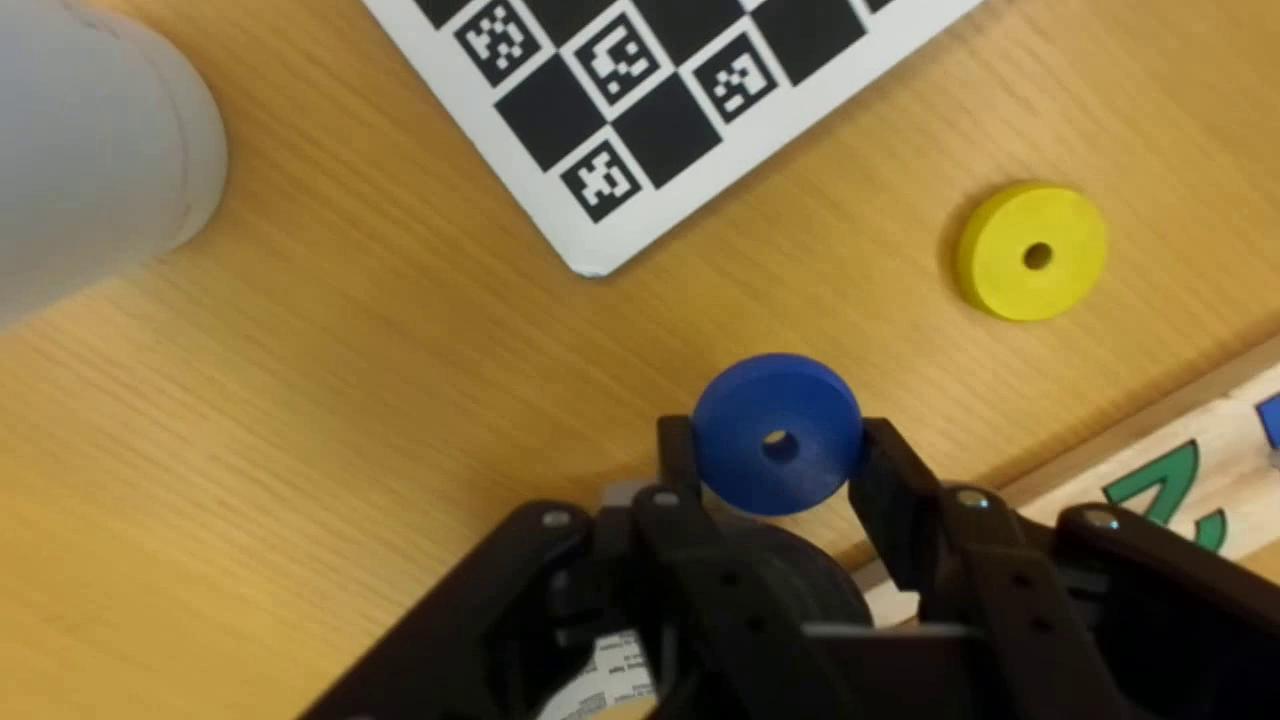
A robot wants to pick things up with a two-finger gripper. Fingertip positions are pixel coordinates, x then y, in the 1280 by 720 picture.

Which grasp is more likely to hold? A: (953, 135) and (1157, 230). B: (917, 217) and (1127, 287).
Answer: B

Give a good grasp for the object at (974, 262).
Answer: [[973, 351], [1079, 146]]

